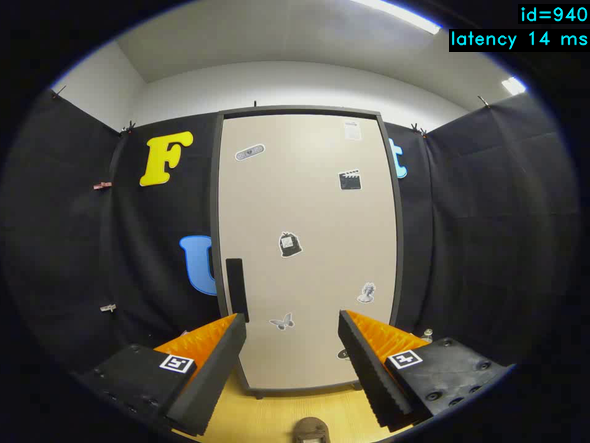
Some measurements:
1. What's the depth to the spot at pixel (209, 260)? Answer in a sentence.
It's about 74.5 centimeters away.
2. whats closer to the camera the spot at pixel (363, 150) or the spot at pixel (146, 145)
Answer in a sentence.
The spot at pixel (363, 150) is nearer.
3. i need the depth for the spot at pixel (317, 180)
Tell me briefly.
38.8 centimeters from the camera.
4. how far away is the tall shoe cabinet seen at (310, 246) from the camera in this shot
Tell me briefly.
38.3 centimeters.
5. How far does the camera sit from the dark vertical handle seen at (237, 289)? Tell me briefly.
About 37.3 centimeters from the camera.
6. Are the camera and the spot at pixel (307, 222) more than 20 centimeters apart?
yep
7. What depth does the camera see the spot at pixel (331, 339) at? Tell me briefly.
Roughly 38.0 centimeters.
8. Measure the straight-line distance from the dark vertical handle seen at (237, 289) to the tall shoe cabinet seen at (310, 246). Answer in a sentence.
It's about 17.7 centimeters.
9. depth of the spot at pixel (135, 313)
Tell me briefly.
Close to 64.2 centimeters.
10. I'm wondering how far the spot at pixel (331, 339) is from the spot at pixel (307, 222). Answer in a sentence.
That's roughly 31.1 centimeters.
